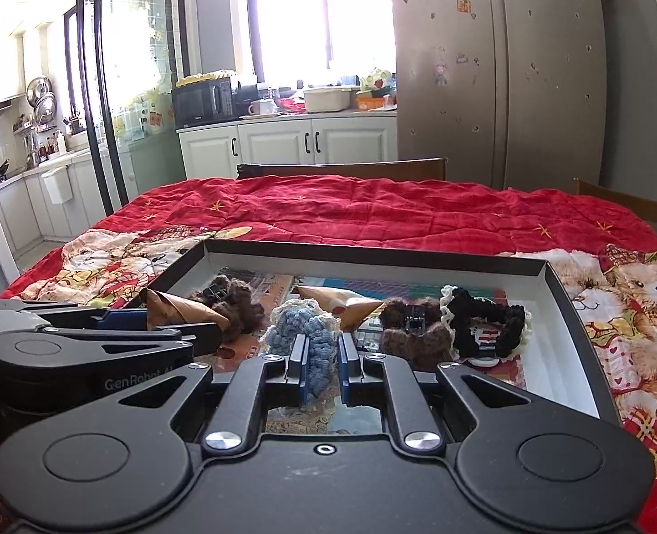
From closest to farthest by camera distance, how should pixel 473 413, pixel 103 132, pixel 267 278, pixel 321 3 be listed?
pixel 473 413
pixel 267 278
pixel 103 132
pixel 321 3

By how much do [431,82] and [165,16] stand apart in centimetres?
191.7

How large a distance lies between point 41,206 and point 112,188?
1.784 m

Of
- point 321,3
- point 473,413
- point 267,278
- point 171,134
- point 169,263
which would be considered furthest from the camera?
point 171,134

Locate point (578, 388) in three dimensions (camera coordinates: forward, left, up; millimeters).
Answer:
(155, -152, -75)

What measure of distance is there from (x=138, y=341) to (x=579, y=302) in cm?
32.8

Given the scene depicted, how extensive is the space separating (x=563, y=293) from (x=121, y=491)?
0.869ft

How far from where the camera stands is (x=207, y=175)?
2.008 metres

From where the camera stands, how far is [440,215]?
42.8cm

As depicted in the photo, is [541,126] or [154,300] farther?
[541,126]

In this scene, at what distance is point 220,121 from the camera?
1813mm

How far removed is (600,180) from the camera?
3.674ft

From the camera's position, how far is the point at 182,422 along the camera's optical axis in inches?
2.48

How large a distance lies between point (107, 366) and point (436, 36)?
54.25 inches

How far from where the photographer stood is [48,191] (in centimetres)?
228.0

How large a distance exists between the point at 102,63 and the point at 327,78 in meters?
1.351

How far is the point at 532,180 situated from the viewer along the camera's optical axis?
1176 mm

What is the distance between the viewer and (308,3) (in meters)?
1.714

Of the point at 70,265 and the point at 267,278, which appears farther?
the point at 70,265

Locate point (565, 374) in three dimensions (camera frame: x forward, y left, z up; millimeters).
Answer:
(174, -154, -71)

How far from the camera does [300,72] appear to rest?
6.468ft

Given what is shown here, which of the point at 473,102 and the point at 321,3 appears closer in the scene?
the point at 473,102

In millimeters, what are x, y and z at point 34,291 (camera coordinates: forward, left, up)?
(320, 386, -35)
